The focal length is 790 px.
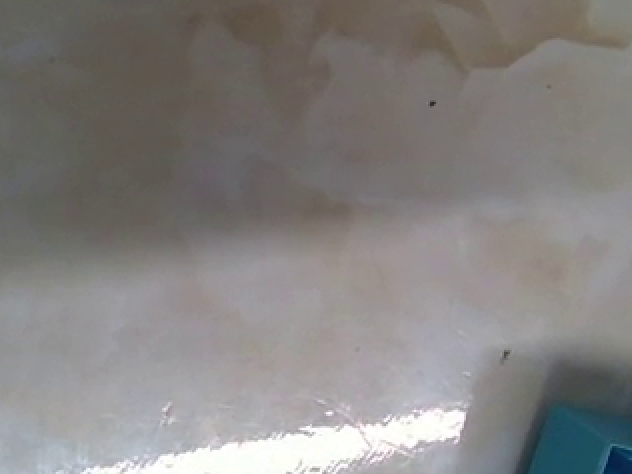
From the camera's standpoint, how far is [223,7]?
13.5 cm

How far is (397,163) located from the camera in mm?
149

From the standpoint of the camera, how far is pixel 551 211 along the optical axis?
160mm

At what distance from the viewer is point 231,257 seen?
0.471 feet

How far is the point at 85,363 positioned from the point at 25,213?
29mm

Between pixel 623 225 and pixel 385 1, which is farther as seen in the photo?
pixel 623 225

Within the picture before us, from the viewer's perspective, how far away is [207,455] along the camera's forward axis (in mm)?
150

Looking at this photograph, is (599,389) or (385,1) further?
(599,389)

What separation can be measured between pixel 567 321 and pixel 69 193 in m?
0.103

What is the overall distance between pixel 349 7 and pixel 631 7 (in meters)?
0.058

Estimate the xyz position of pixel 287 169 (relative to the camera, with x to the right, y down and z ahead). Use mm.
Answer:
(-5, -12, 144)

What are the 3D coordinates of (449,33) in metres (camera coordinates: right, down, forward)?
(0.025, -0.038, 0.147)

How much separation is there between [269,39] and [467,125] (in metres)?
0.042

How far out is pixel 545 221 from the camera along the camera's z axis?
0.160 meters

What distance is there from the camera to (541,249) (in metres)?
0.161

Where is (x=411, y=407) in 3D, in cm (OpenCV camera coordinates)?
(1.9, 3.4, 16.0)

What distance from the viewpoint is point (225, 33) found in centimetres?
13.6

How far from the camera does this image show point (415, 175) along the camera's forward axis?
0.151m

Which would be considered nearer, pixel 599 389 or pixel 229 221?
pixel 229 221

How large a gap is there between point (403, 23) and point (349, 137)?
0.90 inches
